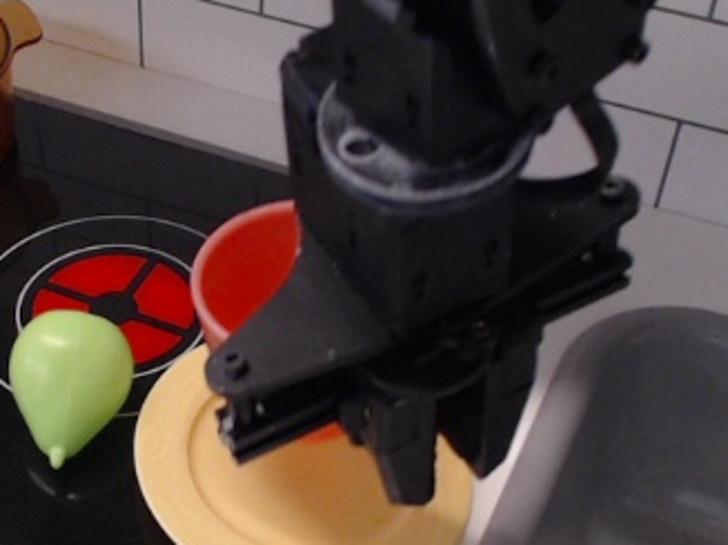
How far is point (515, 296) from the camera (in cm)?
29.4
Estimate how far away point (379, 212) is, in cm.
25.3
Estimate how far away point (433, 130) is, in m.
0.231
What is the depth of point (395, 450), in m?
0.301
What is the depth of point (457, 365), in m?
0.313
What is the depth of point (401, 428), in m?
0.295
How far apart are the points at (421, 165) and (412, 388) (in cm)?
6.5
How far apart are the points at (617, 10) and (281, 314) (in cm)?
9.2
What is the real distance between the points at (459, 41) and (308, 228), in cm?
8.6
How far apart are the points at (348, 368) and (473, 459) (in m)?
0.058
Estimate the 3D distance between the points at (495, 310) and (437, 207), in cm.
6.1
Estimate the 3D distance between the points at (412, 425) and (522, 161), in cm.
7.5
